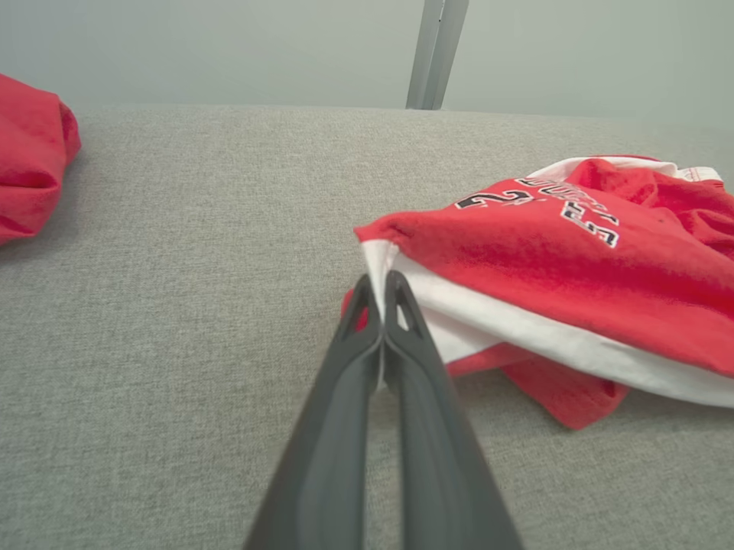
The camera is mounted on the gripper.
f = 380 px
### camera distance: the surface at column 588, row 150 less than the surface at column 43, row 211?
no

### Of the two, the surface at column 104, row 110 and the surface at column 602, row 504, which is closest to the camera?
the surface at column 602, row 504

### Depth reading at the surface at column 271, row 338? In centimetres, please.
17.4 centimeters

